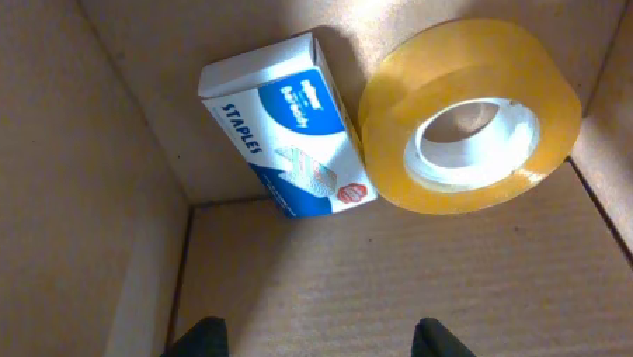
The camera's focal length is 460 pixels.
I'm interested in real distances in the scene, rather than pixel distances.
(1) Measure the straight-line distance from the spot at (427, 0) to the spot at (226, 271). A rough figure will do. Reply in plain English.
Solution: The spot at (427, 0) and the spot at (226, 271) are 4 inches apart.
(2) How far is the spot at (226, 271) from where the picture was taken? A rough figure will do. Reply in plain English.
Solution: The distance between the lens and the spot at (226, 271) is 5 inches.
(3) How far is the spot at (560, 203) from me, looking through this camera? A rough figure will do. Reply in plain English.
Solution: From the viewpoint of this photo, the spot at (560, 203) is 5 inches away.
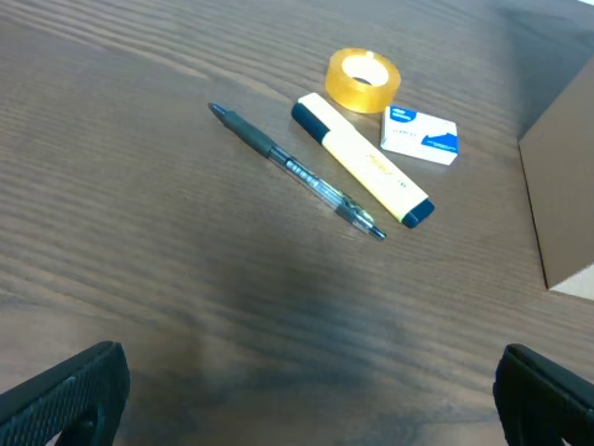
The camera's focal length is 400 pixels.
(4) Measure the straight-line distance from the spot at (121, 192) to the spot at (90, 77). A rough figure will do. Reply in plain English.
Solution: The spot at (121, 192) and the spot at (90, 77) are 4 inches apart.
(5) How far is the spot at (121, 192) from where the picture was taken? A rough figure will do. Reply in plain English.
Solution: The distance between the lens and the spot at (121, 192) is 9 inches.
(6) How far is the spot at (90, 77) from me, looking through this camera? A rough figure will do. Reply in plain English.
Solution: From the viewpoint of this photo, the spot at (90, 77) is 11 inches away.
